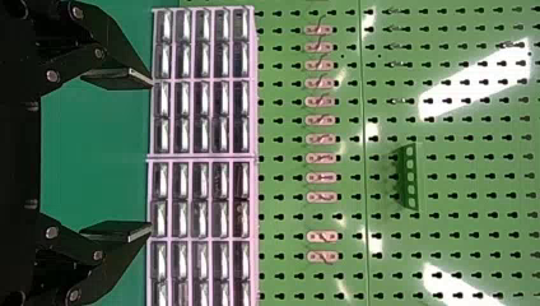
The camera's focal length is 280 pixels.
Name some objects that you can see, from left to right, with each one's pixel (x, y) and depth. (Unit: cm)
silver metal part: [159, 256]; 56.0 cm
silver metal part: [159, 208]; 56.2 cm
silver metal part: [161, 170]; 57.1 cm
silver metal part: [162, 92]; 57.7 cm
silver metal part: [162, 125]; 57.7 cm
silver metal part: [163, 52]; 58.0 cm
silver metal part: [164, 21]; 58.6 cm
silver metal part: [180, 213]; 56.2 cm
silver metal part: [180, 262]; 55.8 cm
silver metal part: [180, 170]; 57.3 cm
silver metal part: [182, 17]; 59.1 cm
silver metal part: [182, 124]; 57.9 cm
silver metal part: [182, 89]; 58.2 cm
silver metal part: [184, 50]; 58.7 cm
silver metal part: [200, 222]; 55.7 cm
silver metal part: [200, 171]; 57.3 cm
silver metal part: [200, 268]; 55.9 cm
silver metal part: [220, 171]; 56.8 cm
silver metal part: [241, 174]; 56.6 cm

